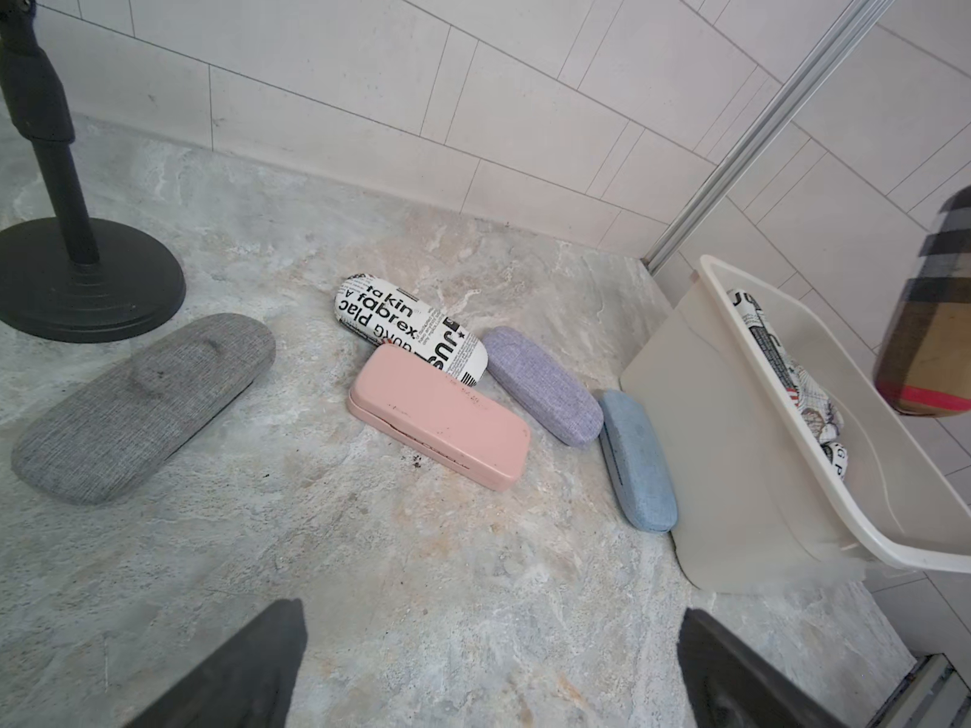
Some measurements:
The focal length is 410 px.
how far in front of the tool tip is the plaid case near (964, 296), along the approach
20.5 centimetres
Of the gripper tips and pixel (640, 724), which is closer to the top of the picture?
the gripper tips
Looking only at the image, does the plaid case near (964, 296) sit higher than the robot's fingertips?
yes
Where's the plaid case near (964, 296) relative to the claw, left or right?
right
